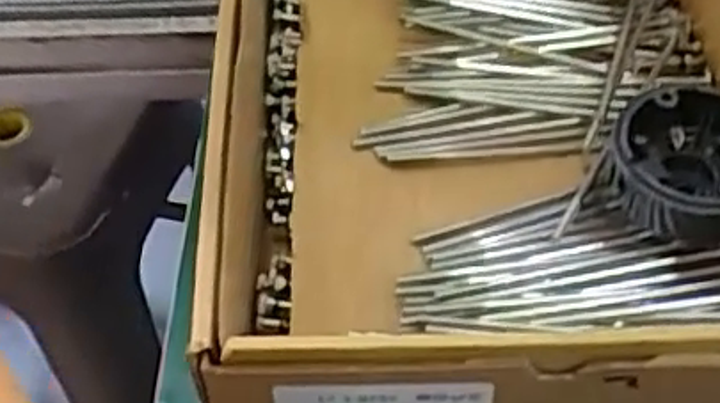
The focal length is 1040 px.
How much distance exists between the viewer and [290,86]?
548 mm

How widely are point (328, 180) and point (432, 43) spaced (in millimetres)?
105

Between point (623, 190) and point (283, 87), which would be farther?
point (283, 87)

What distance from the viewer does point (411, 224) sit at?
1.699ft

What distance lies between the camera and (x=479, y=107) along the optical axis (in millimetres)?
527

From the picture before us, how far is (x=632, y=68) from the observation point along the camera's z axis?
549mm

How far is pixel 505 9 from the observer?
0.58 metres

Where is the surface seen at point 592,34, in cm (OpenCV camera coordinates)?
(12.8, -9.2, 56.9)

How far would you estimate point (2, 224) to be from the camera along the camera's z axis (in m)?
0.99

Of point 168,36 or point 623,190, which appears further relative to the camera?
point 168,36

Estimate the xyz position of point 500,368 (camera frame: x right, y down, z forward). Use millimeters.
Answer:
(50, 59, 376)

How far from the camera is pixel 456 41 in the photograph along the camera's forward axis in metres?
0.56

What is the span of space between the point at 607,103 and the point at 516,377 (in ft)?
0.65

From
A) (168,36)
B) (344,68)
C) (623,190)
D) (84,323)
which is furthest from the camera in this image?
(84,323)

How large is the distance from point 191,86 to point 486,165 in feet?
0.82

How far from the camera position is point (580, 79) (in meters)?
0.55

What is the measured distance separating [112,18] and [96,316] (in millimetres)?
420

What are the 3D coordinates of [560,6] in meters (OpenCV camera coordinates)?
(0.114, -0.111, 0.584)

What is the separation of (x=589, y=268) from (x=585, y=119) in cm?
8.9

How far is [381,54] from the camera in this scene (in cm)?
54.9

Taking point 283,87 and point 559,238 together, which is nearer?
point 559,238

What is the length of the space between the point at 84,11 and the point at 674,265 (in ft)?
1.34

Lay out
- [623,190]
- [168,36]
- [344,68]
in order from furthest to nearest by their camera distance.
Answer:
[168,36], [344,68], [623,190]
